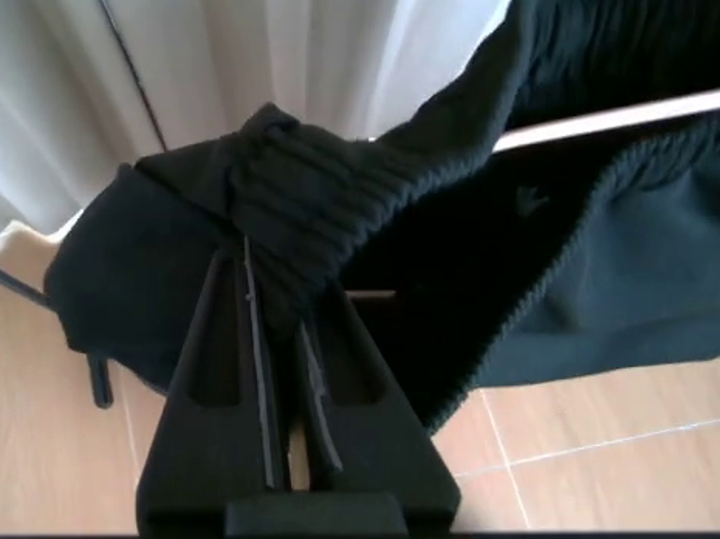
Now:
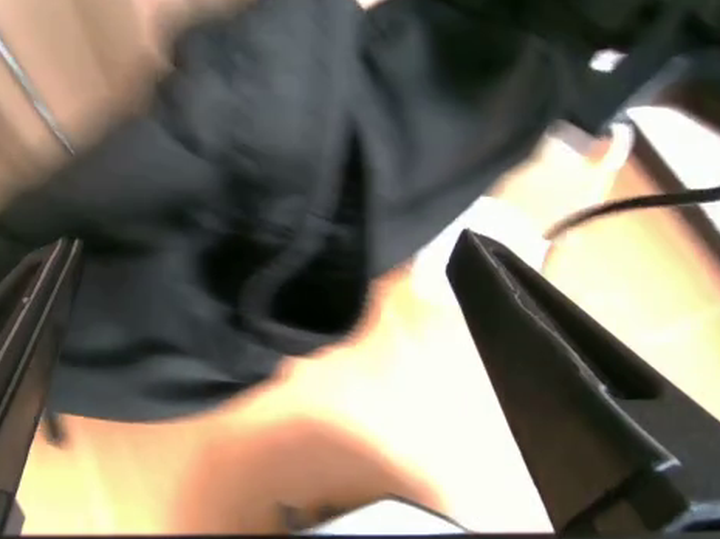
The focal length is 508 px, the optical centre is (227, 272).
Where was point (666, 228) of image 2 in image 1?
out of view
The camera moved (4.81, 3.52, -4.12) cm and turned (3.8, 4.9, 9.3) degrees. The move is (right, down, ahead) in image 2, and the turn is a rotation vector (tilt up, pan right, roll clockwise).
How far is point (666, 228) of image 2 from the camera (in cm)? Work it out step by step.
Same point in image 1: out of view, so can't triangulate
Estimated depth ≈ 135.4 cm
